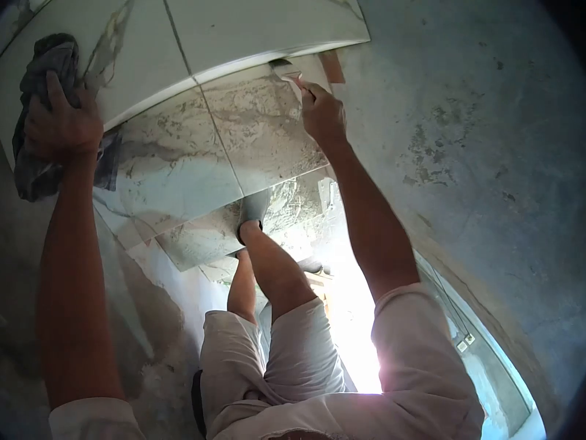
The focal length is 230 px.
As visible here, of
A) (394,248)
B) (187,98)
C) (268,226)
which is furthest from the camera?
(268,226)

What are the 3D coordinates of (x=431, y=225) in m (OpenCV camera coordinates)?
(0.281, 0.010, 0.395)

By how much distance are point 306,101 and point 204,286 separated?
0.998 metres

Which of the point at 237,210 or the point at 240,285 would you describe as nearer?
the point at 237,210

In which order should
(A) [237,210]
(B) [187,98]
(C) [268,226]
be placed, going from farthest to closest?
(C) [268,226]
(A) [237,210]
(B) [187,98]

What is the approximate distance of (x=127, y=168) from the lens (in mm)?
406

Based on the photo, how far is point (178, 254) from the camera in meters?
0.790

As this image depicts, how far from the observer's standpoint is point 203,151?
46.4 centimetres

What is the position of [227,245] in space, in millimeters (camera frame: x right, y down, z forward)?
(-257, 100, 854)

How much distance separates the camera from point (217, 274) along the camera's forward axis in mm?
1176

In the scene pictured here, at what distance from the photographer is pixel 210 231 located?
79.3cm

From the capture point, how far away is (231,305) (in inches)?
30.57

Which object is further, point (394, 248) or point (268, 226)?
point (268, 226)

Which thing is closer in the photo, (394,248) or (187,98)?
(394,248)

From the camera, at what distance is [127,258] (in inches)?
19.59

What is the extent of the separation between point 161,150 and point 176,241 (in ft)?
1.449

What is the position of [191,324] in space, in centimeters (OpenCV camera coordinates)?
(-36.3, 37.8, 69.2)

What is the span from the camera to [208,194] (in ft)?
1.698

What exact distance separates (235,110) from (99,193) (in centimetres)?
38.7

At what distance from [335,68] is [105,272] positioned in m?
0.708

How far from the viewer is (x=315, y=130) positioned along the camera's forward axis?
34.2 cm

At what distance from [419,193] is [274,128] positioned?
1.140 feet

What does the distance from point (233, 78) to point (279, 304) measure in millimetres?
487
